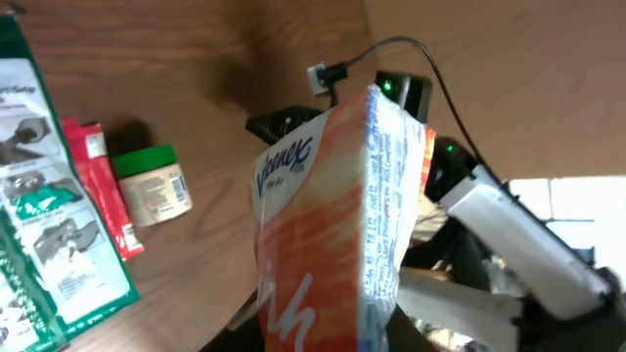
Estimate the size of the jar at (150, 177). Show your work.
Actual size ≈ 8.1 cm
Edges: (141, 150), (164, 220)
Apparent size = √((164 − 141)² + (220 − 150)²) = 74 px
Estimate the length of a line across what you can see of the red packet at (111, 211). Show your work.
Actual size ≈ 15.9 cm
Edges: (80, 125), (128, 259)
Apparent size = √((128 − 80)² + (259 − 125)²) = 142 px
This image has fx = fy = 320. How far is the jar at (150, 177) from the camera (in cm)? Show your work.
Distance from the camera = focal length × actual size ÷ apparent size = 320 × 8.1 ÷ 74 = 35.0 cm
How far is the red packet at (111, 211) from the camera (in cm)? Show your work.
Distance from the camera = focal length × actual size ÷ apparent size = 320 × 15.9 ÷ 142 = 35.8 cm
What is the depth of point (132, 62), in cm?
39.4
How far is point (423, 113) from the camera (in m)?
0.394
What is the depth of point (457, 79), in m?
0.846
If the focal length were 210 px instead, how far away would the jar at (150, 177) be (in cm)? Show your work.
Distance from the camera = focal length × actual size ÷ apparent size = 210 × 8.1 ÷ 74 = 23.0 cm
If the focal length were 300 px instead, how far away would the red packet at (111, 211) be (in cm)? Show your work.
Distance from the camera = focal length × actual size ÷ apparent size = 300 × 15.9 ÷ 142 = 33.6 cm
